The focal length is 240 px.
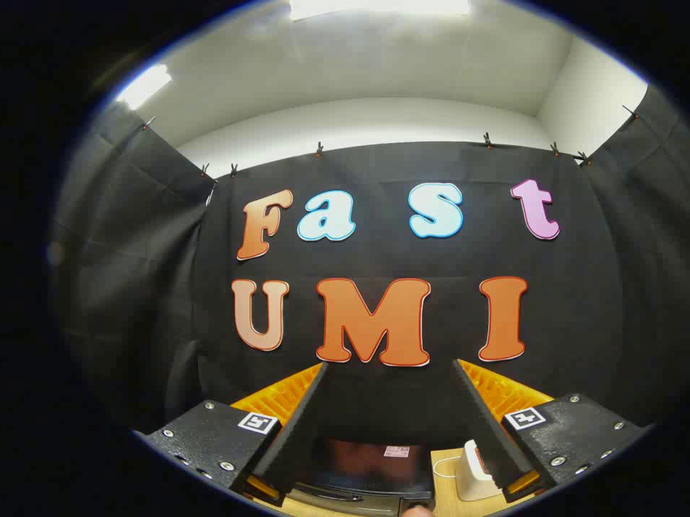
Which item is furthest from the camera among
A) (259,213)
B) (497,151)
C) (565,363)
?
(259,213)

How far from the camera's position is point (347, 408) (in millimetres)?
609

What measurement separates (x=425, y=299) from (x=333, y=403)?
0.494 metres

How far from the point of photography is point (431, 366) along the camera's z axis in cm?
57.5

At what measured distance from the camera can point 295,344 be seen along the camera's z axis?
73.3 cm

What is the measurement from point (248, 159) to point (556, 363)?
1.858m

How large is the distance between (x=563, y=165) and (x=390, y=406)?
1.257 metres

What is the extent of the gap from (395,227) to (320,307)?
15.14 inches

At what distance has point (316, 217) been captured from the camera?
85.8 centimetres

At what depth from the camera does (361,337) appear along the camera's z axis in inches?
26.09

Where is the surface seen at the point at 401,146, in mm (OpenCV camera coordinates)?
(209, -535, 848)

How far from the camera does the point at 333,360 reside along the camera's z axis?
0.669 metres

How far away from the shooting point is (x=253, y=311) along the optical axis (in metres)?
0.837

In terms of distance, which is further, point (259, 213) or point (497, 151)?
point (259, 213)

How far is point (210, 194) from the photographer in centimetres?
119.1

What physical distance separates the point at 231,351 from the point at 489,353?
3.132ft

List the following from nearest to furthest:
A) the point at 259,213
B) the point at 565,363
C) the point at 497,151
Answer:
the point at 565,363
the point at 497,151
the point at 259,213

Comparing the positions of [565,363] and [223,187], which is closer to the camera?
[565,363]

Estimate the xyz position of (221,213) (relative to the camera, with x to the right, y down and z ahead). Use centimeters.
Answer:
(-64.6, -26.5, 108.2)

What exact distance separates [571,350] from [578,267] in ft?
1.079

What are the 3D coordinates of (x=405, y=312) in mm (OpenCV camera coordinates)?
(172, 180, 646)

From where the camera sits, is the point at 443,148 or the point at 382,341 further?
the point at 443,148

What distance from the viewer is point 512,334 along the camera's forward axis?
1.723 feet
